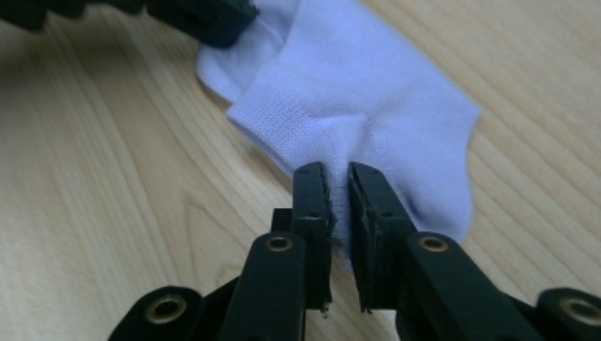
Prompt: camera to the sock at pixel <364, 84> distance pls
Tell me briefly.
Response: The depth of the sock at pixel <364, 84> is 102 mm.

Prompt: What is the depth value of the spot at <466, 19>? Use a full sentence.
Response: The distance from the camera to the spot at <466, 19> is 159 mm.

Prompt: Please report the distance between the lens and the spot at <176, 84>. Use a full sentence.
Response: The camera sees the spot at <176, 84> at a depth of 149 mm.

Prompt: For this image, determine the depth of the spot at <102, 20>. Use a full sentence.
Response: In this image, the depth of the spot at <102, 20> is roughly 170 mm.

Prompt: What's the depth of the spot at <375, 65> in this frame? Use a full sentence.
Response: The range from the camera to the spot at <375, 65> is 105 mm.

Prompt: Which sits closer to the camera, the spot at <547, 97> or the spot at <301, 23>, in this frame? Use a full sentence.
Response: Of the spot at <547, 97> and the spot at <301, 23>, the camera is closer to the spot at <301, 23>.

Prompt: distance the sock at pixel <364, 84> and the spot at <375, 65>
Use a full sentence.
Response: Measured point to point, the sock at pixel <364, 84> and the spot at <375, 65> are 9 mm apart.

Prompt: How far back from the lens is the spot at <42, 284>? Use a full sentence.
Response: The distance between the camera and the spot at <42, 284> comes out to 114 mm.

